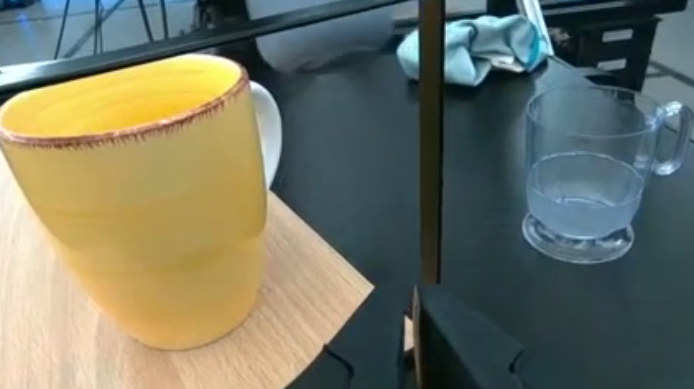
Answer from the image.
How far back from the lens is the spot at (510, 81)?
572 millimetres
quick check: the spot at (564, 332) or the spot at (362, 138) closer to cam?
The spot at (564, 332)
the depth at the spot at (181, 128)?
167 millimetres
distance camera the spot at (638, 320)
273 millimetres
